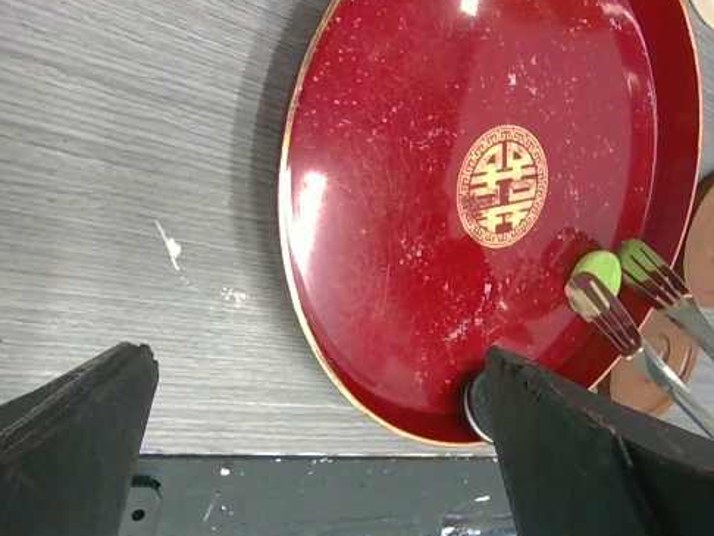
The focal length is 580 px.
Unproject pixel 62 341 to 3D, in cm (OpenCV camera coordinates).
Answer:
(-12.5, 3.1, 23.7)

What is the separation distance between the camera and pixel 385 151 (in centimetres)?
29.3

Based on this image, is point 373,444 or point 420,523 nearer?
point 373,444

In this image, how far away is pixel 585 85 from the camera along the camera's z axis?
0.355 meters

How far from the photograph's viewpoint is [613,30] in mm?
357

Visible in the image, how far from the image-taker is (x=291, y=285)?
25.4 centimetres

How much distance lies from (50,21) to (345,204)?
0.146m

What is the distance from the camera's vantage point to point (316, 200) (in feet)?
0.912

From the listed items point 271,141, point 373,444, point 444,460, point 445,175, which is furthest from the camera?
point 444,460

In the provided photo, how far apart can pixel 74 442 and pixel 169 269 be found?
0.162 meters

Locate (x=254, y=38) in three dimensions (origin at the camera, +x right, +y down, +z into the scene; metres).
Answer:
(-0.045, -0.100, 0.253)

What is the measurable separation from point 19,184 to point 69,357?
0.075 meters

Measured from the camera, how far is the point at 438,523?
0.378 metres

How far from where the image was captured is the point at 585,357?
0.399 m

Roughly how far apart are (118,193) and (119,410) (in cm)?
13.9

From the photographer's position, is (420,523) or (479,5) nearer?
(479,5)

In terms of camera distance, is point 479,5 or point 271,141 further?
point 479,5

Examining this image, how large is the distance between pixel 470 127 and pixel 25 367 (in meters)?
0.247

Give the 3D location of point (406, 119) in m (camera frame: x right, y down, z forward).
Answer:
(0.025, -0.075, 0.296)

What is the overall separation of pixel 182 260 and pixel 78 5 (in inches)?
4.26

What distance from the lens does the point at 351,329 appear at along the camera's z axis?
12.02 inches

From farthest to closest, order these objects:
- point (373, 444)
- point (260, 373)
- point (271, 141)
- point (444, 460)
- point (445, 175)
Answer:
point (444, 460) > point (373, 444) > point (445, 175) > point (260, 373) > point (271, 141)

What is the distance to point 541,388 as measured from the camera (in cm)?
11.3
